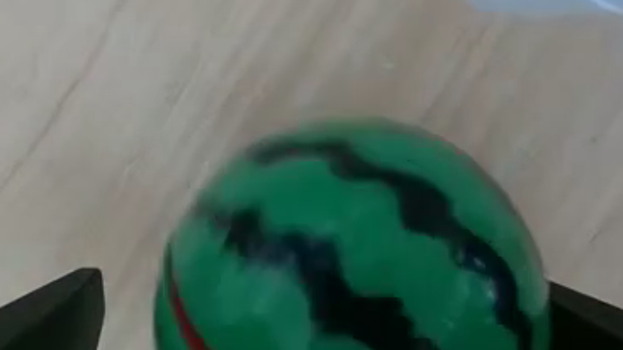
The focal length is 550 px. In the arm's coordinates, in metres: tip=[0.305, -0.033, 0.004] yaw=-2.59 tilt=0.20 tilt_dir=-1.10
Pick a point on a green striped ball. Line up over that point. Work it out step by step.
Green striped ball: pixel (355, 298)
Where the gripper would land: (299, 297)
Error right in the picture ≈ 0.003 m
Error up in the picture ≈ 0.012 m
Picture right, in the arm's axes = (cos(yaw), sin(yaw)) = (cos(-2.59), sin(-2.59)) = (-0.852, -0.524)
Picture up, in the arm's axes = (-sin(yaw), cos(yaw)) = (0.524, -0.852)
Move = error right × picture right + error up × picture up = 0.003 × (-0.852, -0.524) + 0.012 × (0.524, -0.852) = (0.004, -0.012) m
New position = tip + move = (0.305, -0.033) + (0.004, -0.012) = (0.309, -0.045) m
Length of the move = √(0.004² + (-0.012)²) = 0.013 m
Lined up before moving (within 0.02 m)? 0.013 < 0.02, so yes
